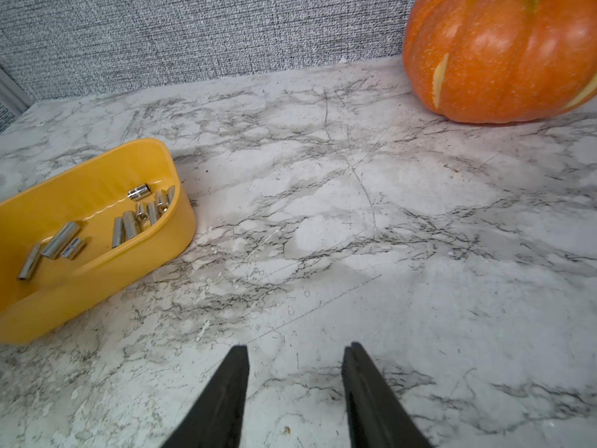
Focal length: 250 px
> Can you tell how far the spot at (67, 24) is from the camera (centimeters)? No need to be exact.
about 51 cm
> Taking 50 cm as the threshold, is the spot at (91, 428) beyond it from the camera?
no
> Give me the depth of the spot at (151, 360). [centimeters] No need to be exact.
about 24 cm
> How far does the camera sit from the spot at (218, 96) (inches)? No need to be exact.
about 19 in
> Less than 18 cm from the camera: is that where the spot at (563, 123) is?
no
